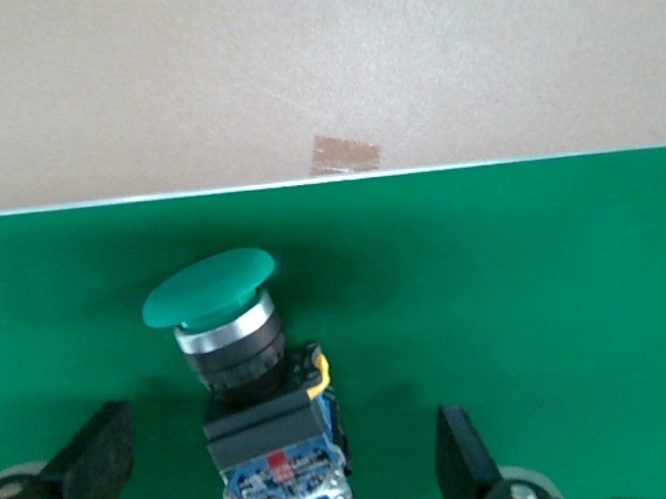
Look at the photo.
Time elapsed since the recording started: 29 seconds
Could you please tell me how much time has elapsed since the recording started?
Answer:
29 seconds have elapsed since the recording started.
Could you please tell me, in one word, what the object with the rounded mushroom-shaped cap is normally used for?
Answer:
Pressing
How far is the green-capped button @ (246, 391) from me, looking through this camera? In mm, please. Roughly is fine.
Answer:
Maybe 151mm.
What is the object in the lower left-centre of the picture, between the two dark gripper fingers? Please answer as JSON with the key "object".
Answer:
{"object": "push button"}
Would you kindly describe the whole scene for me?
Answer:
A push button with a green mushroom-shaped cap, a silver ring and a dark body lies on a green surface. Two dark gripper fingers reach in from the bottom edge, on either side of it. Beyond the green area is a plain beige surface with a small brown patch near the border.
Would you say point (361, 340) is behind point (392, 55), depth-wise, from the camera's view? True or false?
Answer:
false
